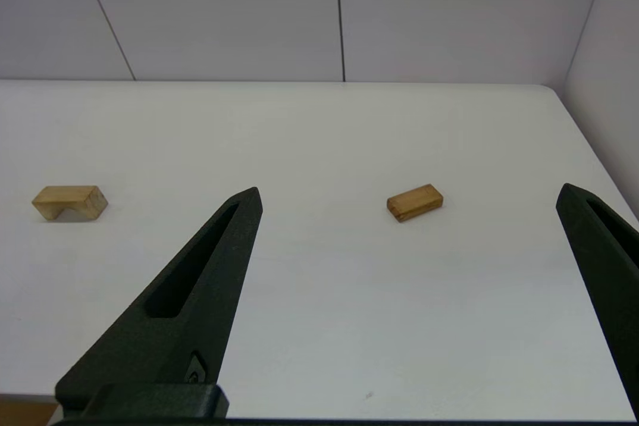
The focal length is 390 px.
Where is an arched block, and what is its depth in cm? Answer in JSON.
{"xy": [69, 201], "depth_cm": 42.2}
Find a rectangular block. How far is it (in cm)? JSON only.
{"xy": [414, 201], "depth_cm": 43.9}
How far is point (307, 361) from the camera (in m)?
0.32
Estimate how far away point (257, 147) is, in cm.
55.7
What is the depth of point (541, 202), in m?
0.46
